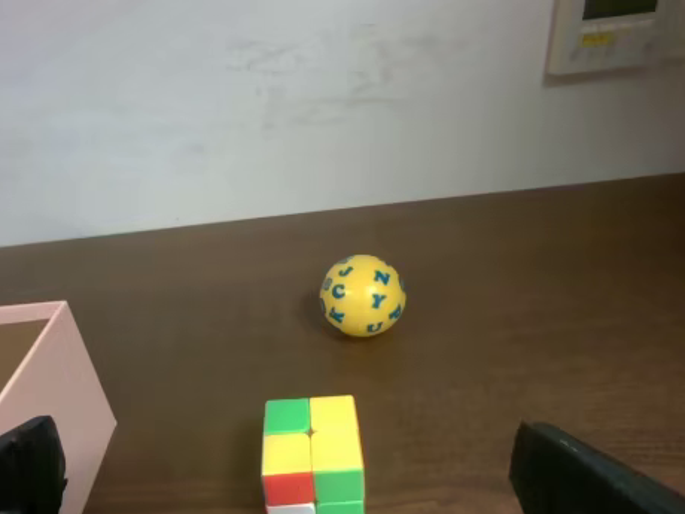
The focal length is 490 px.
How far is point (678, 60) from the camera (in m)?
0.560
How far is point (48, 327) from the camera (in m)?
0.261
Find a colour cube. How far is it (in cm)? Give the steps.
Pixel: (313, 459)
Endpoints: (263, 467), (363, 461)
Apparent span = sqrt((363 - 263)^2 + (467 - 461)^2) = 100 px
Actual span ≈ 4.8 cm
Depth = focal length * actual span / apparent span = 490 * 4.8 / 100 = 23.5 cm
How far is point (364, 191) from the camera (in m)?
0.621
